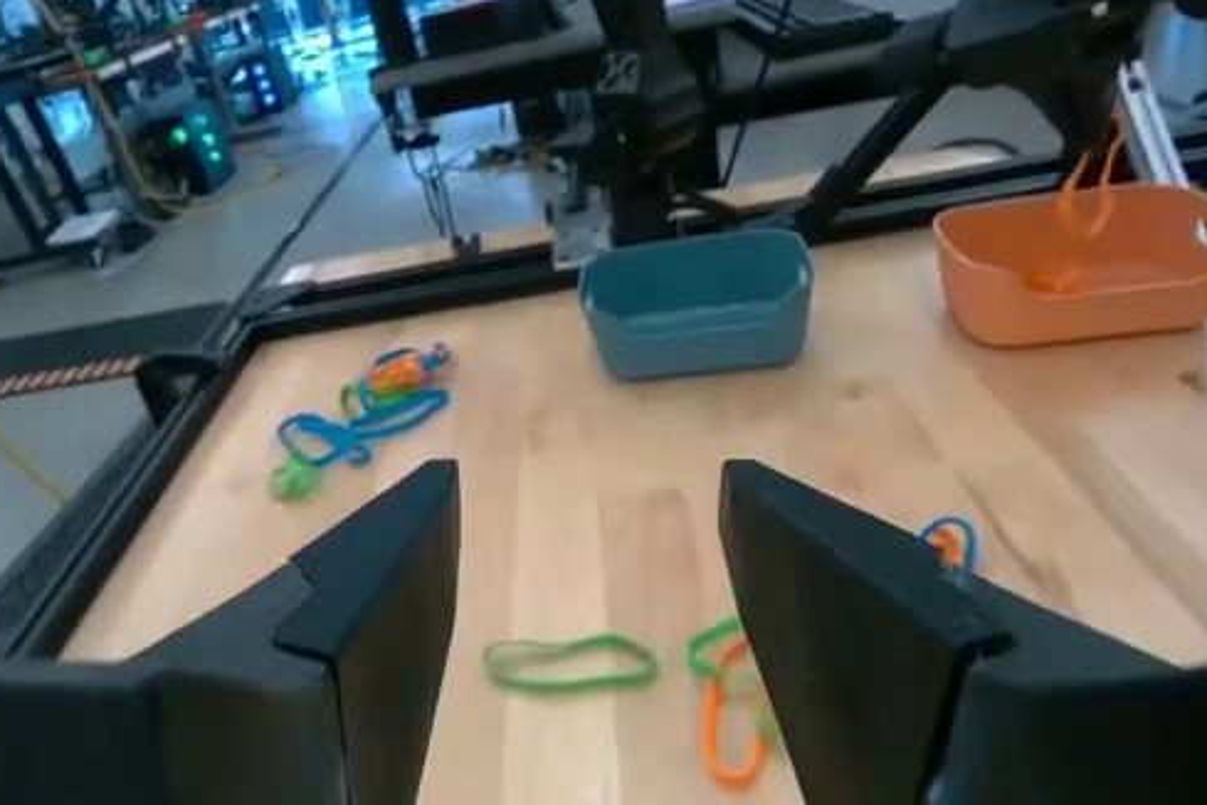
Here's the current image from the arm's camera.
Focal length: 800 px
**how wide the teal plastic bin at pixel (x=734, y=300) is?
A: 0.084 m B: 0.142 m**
B

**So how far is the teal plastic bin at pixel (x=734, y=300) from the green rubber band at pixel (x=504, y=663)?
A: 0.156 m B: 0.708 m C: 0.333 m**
C

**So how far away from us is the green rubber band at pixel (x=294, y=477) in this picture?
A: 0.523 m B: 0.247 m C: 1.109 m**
A

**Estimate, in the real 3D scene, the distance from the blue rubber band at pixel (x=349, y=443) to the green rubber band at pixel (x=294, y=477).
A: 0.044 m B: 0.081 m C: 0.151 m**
A

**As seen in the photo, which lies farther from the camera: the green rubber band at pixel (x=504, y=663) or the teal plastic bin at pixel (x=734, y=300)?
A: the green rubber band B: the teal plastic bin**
B

